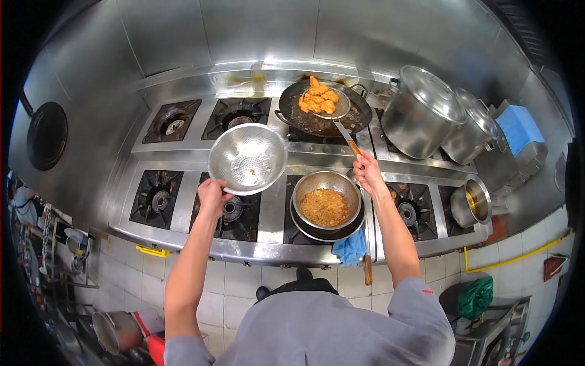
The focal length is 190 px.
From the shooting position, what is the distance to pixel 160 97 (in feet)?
2.816

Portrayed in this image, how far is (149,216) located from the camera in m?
0.671

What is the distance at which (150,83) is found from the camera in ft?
2.563

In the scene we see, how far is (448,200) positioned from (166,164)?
61.07 inches

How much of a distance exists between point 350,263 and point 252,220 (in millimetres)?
419

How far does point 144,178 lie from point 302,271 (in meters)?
1.238

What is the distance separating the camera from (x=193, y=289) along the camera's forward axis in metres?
0.290

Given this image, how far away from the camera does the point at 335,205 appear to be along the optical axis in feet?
2.297

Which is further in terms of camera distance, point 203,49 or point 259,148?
point 203,49

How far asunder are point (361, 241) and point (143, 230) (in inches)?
37.49

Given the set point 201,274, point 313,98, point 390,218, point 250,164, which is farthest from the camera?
point 313,98

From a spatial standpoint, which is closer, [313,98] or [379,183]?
[379,183]

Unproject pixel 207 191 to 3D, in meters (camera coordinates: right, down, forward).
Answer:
(-0.209, 0.016, 0.414)

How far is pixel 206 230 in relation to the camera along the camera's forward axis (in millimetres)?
378

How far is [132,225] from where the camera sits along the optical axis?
62.0cm

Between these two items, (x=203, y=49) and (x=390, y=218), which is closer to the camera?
(x=390, y=218)

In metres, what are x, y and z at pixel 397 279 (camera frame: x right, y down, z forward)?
(0.248, 0.229, 0.358)

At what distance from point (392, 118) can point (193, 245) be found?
35.38 inches

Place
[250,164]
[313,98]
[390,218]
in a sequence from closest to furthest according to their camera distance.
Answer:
[390,218] < [250,164] < [313,98]

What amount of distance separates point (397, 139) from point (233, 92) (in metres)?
0.871

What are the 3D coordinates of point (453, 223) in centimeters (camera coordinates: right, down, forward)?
(87.4, 21.6, 73.2)

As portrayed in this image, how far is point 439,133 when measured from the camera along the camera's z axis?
0.688 m

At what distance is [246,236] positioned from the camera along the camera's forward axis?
2.254 ft
